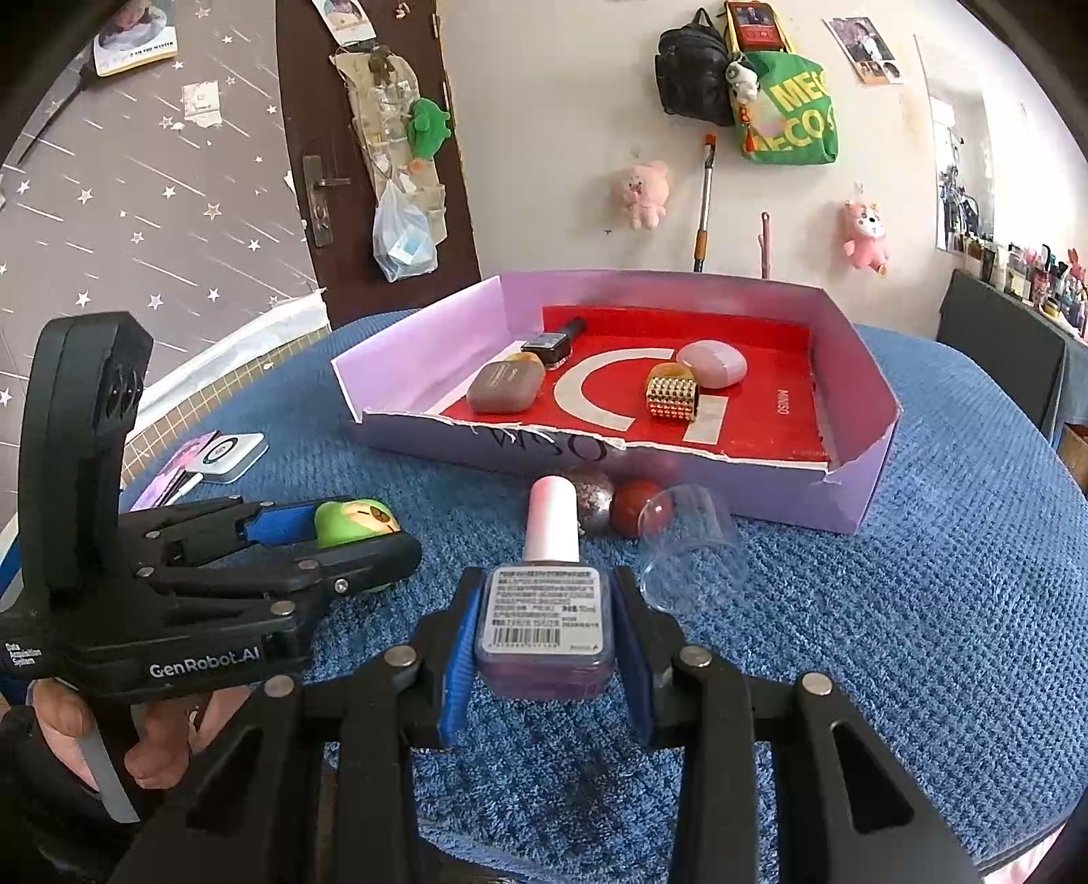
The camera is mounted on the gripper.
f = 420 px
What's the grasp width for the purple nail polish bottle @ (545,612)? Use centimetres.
3.3 centimetres
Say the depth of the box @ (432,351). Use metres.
About 0.327 metres from the camera.
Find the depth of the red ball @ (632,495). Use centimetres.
The red ball @ (632,495) sits about 17.7 centimetres away.
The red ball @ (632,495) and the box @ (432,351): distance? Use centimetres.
About 22.8 centimetres.
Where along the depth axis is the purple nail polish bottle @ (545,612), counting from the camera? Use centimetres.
The depth is 10.1 centimetres.
